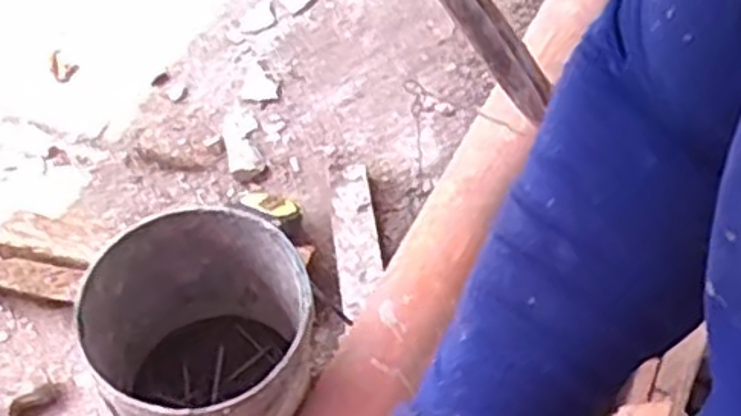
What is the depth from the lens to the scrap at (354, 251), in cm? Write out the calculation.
Opposite edges: (342, 166), (361, 311)
Physical size across the line of sight ≈ 15.3 cm
Apparent size = √((361 - 342)² + (311 - 166)²) = 146 px
Focal length ≈ 900 px
Distance = focal length · physical size / apparent size = 900 · 15.3 / 146 = 94.3 cm
